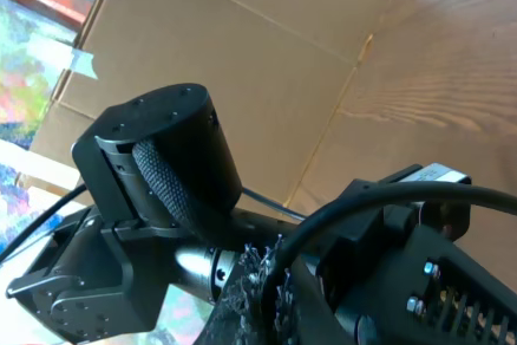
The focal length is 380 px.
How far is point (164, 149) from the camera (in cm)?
15.9
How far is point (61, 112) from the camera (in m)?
0.856
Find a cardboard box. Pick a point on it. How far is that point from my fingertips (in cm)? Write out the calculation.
Where the fingertips would meet: pixel (258, 286), depth: about 9.5 cm
Cardboard box: pixel (241, 13), depth: about 87.9 cm
Forward = object depth - fingertip depth = 87.9 - 9.5 = 78.4 cm
Right of the fingertips: about -4.2 cm
Down from the fingertips: about -33.8 cm
Straight-line distance = sqrt(forward^2 + right^2 + down^2) = sqrt(78.4^2 + (-4.2)^2 + (-33.8)^2) = 85.5 cm
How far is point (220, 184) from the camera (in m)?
0.182
